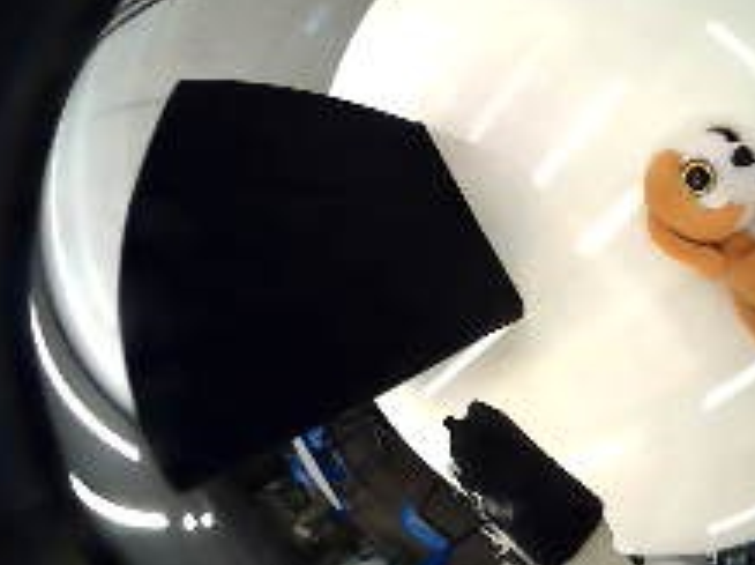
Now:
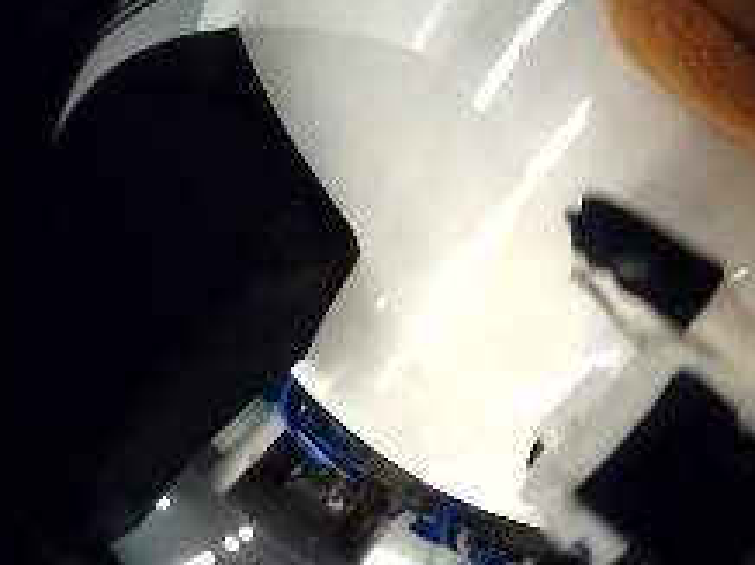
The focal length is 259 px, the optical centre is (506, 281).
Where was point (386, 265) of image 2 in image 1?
[539, 325]
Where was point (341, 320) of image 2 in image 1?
[479, 351]
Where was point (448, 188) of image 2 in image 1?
[588, 300]
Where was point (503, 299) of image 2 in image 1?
[600, 348]
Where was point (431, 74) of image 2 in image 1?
[592, 256]
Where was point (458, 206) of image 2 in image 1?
[591, 307]
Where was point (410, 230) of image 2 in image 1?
[563, 312]
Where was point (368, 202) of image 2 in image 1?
[541, 294]
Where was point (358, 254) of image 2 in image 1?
[522, 316]
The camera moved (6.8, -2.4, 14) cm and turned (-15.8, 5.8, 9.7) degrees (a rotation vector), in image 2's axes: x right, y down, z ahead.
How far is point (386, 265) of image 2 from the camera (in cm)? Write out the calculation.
Match in image 1: (539, 325)
Lens distortion: small
Without the rotation = (539, 325) rotated by (15.8, -5.8, -9.7) degrees = (513, 249)
Shift in x = 513 - 386 = 127 px
Pixels from centre = 513 - 506 = 7 px
Depth = (focal length · move right - pixels from centre · move ahead) / shift = (259 · 6.8 - 7 · 14) / 127 = (1761.2 - 98) / 127 = 1663.2 / 127 = 13.1 cm
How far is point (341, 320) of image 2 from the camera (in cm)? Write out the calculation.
Match in image 1: (479, 351)
Lens distortion: too large to triangulate
Depth ≈ 17.4 cm
